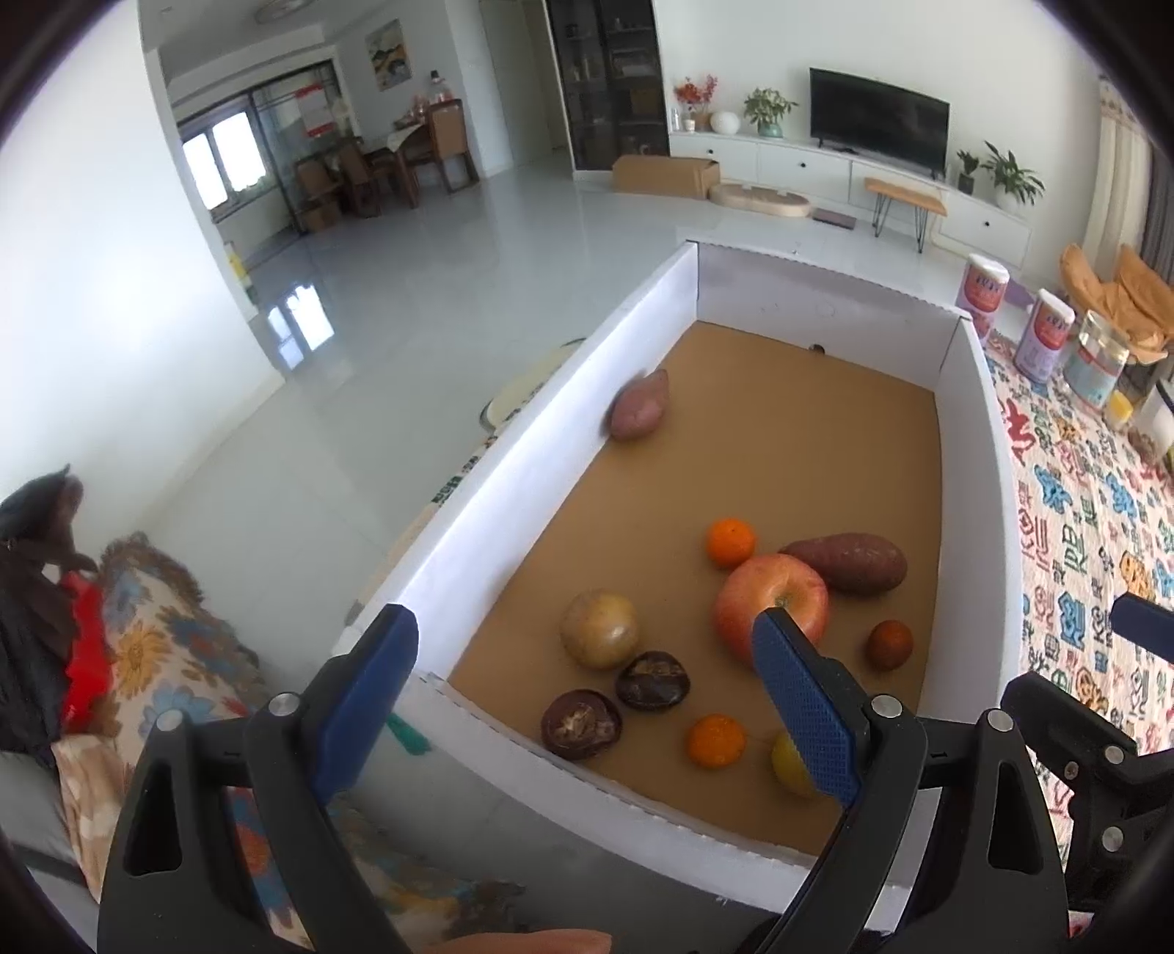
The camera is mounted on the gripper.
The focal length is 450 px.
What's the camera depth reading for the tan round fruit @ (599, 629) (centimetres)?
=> 23.8 cm
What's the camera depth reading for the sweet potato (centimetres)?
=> 24.4 cm
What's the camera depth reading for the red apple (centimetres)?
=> 22.6 cm
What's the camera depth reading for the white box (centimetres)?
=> 26.5 cm
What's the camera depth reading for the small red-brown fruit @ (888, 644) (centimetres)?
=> 21.4 cm
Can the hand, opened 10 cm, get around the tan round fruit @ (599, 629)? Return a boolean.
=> true
